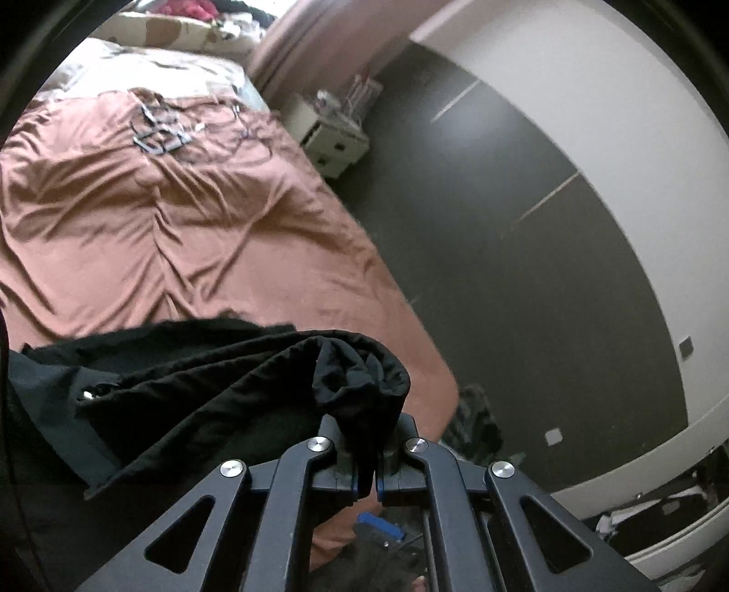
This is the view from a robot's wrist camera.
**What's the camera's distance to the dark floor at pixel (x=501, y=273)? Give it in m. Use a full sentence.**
The dark floor at pixel (x=501, y=273) sits 1.141 m from the camera.

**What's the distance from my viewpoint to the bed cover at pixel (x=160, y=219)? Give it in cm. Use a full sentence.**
The distance between the lens and the bed cover at pixel (x=160, y=219) is 31.3 cm.

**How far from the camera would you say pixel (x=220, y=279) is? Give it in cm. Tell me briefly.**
Looking through the camera, pixel (x=220, y=279) is about 34.8 cm away.

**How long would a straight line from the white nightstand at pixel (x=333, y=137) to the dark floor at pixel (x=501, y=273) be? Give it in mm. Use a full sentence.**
Measured point to point, the white nightstand at pixel (x=333, y=137) and the dark floor at pixel (x=501, y=273) are 1044 mm apart.

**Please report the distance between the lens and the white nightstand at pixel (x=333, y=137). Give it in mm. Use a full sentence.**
Relative to the camera, the white nightstand at pixel (x=333, y=137) sits at a depth of 1180 mm.

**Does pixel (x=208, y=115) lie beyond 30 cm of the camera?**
yes

